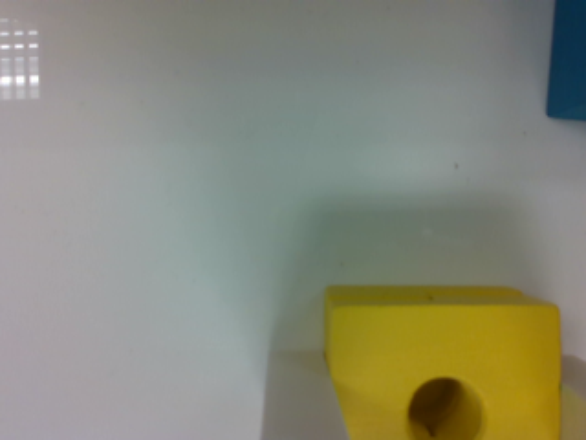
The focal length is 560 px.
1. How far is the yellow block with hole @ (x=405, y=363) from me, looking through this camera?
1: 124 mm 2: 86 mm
1
